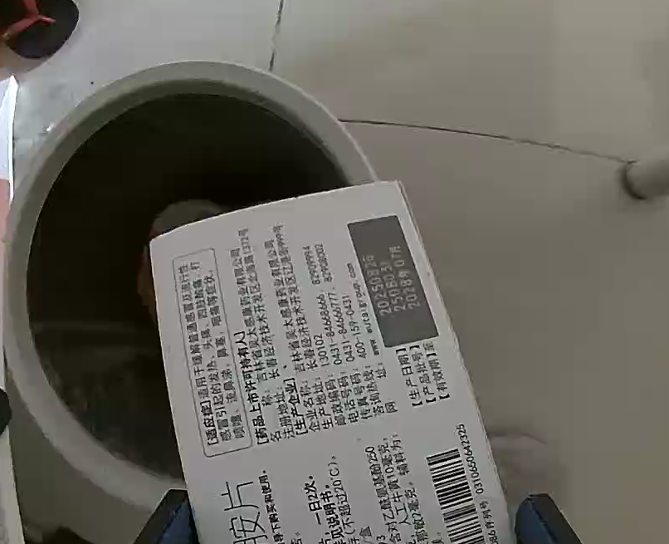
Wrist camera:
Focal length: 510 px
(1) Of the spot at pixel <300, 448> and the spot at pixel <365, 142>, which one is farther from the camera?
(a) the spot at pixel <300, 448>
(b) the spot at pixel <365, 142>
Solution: b
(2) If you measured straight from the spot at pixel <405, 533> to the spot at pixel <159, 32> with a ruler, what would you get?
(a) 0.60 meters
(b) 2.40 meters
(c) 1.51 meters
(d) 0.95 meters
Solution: a
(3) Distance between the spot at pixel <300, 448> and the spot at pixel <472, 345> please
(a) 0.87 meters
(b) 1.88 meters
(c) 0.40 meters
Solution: c
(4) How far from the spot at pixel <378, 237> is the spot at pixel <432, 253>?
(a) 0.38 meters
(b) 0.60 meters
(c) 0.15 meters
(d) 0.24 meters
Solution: a
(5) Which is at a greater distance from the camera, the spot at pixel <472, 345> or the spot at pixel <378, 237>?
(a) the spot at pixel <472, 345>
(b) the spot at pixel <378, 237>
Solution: a
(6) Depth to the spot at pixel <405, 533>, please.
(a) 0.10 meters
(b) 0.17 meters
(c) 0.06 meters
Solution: a
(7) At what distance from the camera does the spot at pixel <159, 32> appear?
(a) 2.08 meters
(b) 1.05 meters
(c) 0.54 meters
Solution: c
